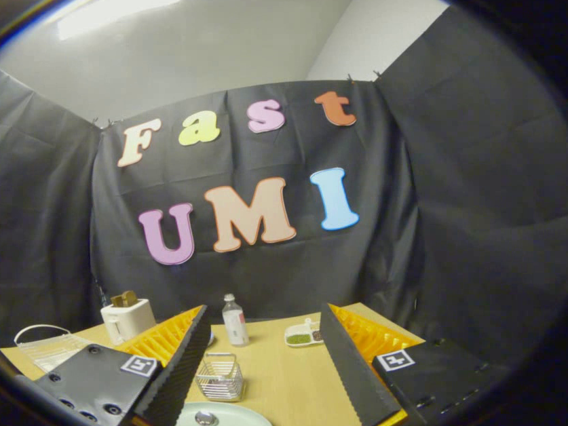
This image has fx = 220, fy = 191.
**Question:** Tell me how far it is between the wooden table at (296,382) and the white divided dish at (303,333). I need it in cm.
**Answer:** 24.1

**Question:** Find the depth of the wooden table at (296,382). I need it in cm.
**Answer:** 32.1

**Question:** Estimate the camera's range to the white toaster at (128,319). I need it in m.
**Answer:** 0.482

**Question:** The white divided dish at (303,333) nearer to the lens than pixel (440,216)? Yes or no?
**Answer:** Yes.

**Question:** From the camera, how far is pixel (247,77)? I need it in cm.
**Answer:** 192.2

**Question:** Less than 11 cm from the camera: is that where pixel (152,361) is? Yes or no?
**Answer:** Yes.

